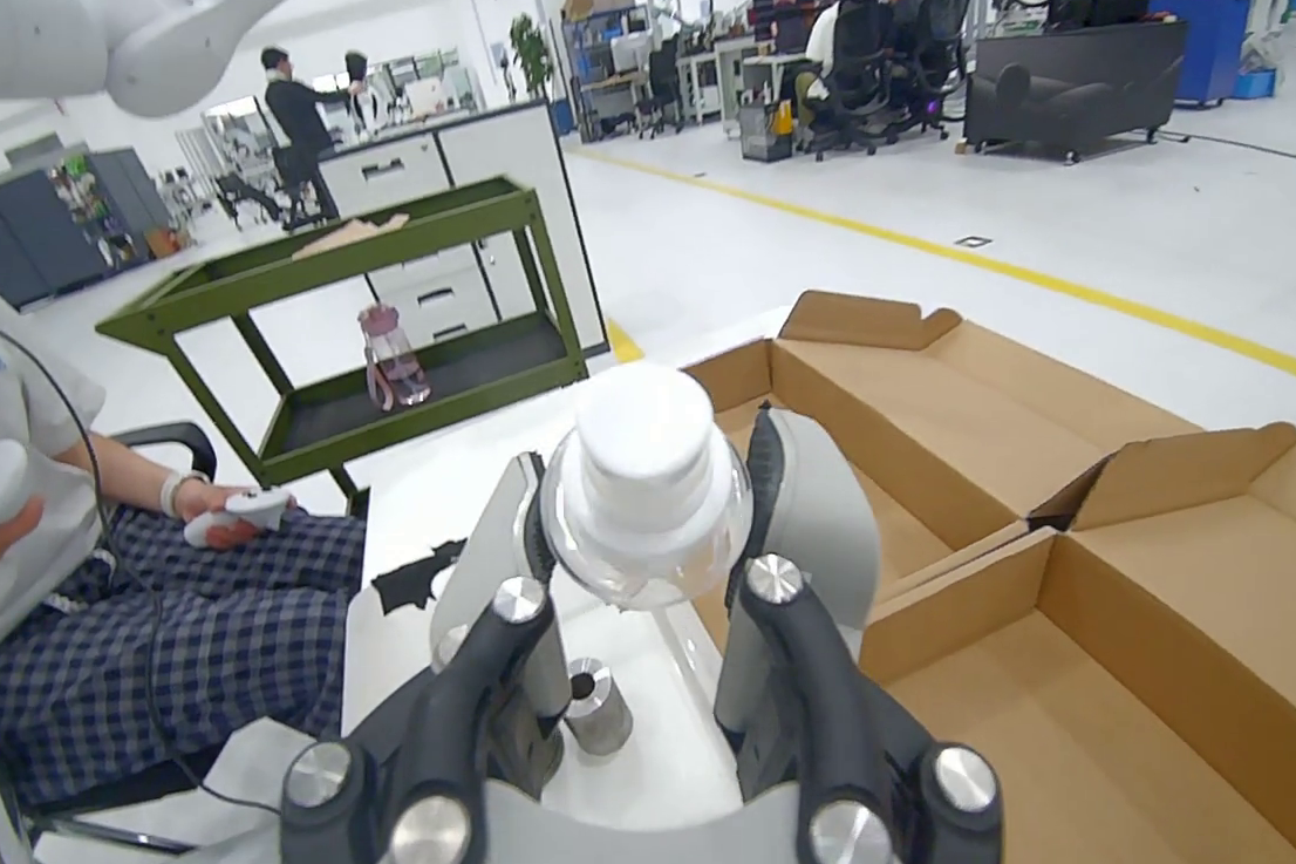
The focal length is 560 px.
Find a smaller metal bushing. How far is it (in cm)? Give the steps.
Pixel: (599, 718)
Edge pixels: (572, 663), (615, 751)
Size in pixels = sqrt((615 - 572)^2 + (751 - 663)^2) = 98 px
Real size: about 6.1 cm
Distance = focal length * real size / size in pixels = 560 * 6.1 / 98 = 34.9 cm
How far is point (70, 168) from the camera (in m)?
4.465
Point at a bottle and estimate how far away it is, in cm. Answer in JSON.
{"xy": [396, 378], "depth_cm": 124.3}
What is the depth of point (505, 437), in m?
0.670
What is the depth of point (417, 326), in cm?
205.0
